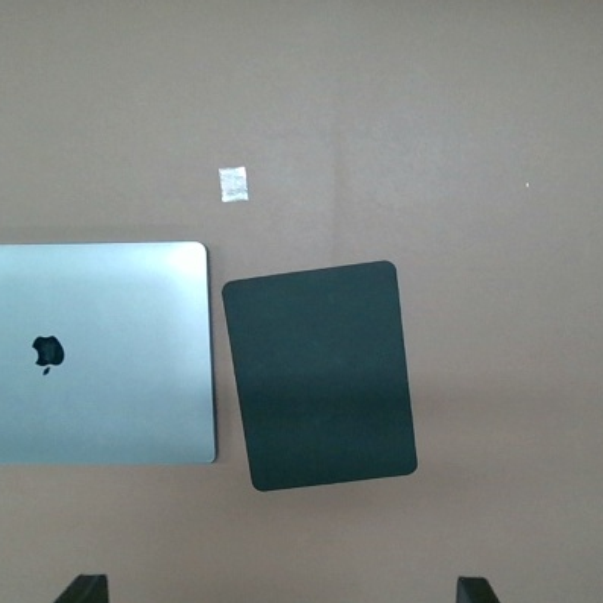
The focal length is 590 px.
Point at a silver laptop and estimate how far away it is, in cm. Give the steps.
Pixel: (44, 353)
Endpoints: (48, 245), (51, 462)
Size in the image = √((51 − 48)² + (462 − 245)²) = 217 px
Real size ≈ 21.0 cm
Distance from the camera = focal length × real size / size in the image = 590 × 21.0 / 217 = 57.1 cm
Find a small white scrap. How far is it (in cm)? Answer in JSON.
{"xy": [233, 178], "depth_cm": 53.4}
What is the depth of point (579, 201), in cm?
52.8
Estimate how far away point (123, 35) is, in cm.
51.6
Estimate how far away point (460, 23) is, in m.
0.506
